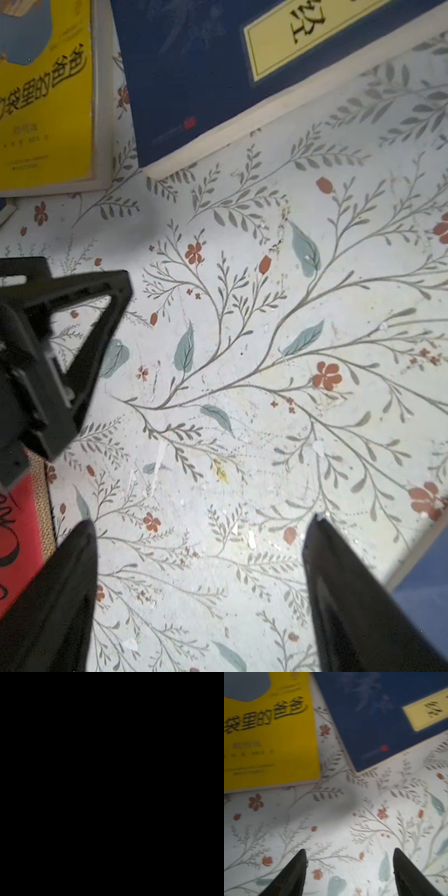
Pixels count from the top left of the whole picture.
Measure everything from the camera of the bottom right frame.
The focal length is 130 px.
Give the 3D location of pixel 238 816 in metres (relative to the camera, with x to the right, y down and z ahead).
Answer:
(-0.104, 0.033, 0.148)

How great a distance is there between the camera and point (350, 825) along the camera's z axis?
0.471ft

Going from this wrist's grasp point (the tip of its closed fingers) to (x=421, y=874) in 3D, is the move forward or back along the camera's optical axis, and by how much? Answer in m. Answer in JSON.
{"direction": "back", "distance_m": 0.030}

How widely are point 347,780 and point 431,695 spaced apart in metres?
0.135

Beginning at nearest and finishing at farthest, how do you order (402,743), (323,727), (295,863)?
(295,863) → (402,743) → (323,727)

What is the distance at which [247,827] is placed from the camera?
147 mm

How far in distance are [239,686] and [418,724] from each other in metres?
0.190

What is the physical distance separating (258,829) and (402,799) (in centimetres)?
16.6

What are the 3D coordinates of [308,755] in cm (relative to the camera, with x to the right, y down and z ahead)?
(-2.6, -2.6, 12.8)

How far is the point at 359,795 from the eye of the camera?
0.145 meters

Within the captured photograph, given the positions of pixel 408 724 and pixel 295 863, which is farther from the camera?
pixel 408 724

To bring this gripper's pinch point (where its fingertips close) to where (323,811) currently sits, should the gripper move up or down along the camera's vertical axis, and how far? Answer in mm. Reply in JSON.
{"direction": "up", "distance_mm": 21}

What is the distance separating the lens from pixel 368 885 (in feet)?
0.459

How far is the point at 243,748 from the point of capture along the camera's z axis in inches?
5.19

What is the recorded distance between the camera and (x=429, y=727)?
130mm

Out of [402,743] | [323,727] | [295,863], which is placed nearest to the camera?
[295,863]

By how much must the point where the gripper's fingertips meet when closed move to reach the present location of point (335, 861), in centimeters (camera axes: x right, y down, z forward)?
(-1.0, 3.1, 4.8)

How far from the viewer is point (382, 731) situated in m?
0.134

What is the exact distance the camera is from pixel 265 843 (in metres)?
0.146

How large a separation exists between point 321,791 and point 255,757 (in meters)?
0.071

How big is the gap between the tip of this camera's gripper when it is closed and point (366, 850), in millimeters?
58

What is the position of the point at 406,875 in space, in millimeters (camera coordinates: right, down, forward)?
(41, 50, 69)

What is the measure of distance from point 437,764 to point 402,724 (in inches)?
2.56

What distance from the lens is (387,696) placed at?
13.9 centimetres

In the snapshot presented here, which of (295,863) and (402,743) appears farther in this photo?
(402,743)

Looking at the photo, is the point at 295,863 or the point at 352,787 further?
the point at 352,787

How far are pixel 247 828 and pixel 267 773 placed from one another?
6.4 centimetres
